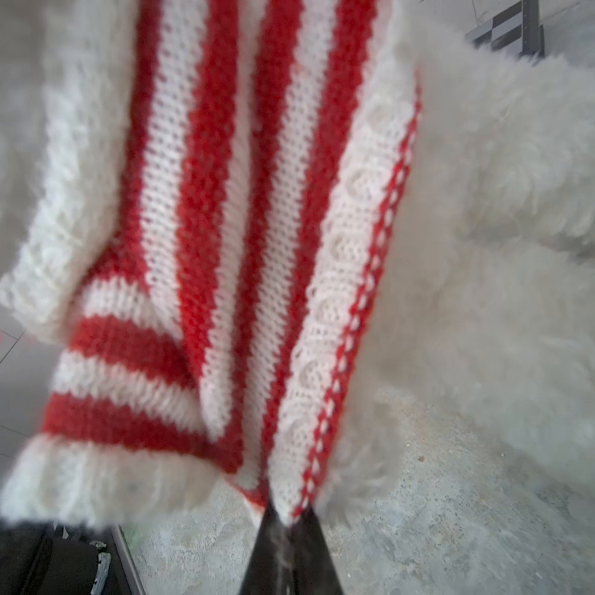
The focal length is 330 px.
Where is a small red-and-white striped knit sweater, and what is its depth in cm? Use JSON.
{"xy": [232, 116], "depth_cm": 6.5}
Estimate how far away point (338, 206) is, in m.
0.07
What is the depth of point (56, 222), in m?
0.06
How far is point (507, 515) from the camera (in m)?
0.18
